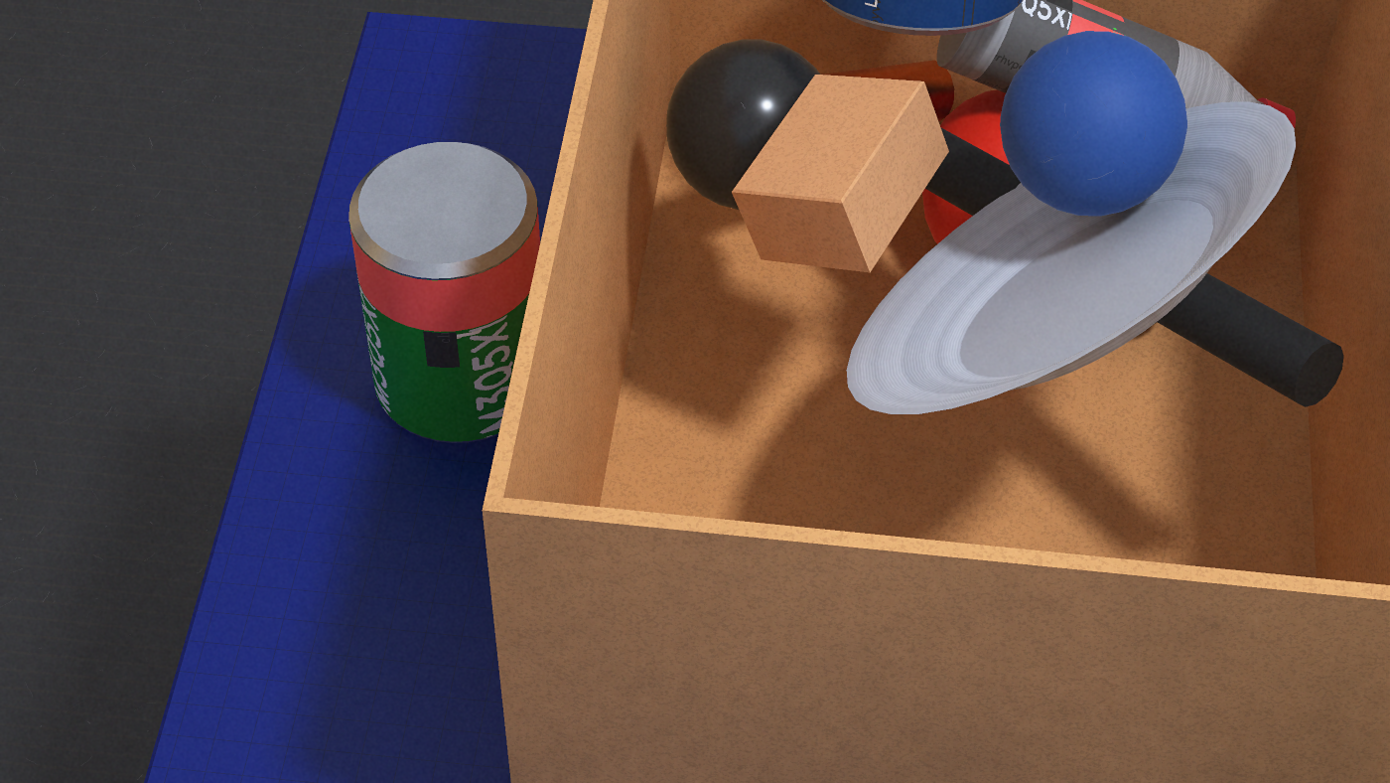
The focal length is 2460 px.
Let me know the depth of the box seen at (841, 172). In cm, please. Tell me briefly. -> The distance between the lens and the box seen at (841, 172) is 88 cm.
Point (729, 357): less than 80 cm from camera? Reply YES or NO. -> NO.
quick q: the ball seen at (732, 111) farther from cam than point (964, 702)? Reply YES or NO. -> YES.
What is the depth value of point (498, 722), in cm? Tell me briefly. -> Point (498, 722) lies at roughly 94 cm from the camera.
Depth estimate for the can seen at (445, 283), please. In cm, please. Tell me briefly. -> From where the picture was taken, the can seen at (445, 283) is about 95 cm away.
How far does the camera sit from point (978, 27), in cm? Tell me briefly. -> The z-distance from the camera to point (978, 27) is 95 cm.
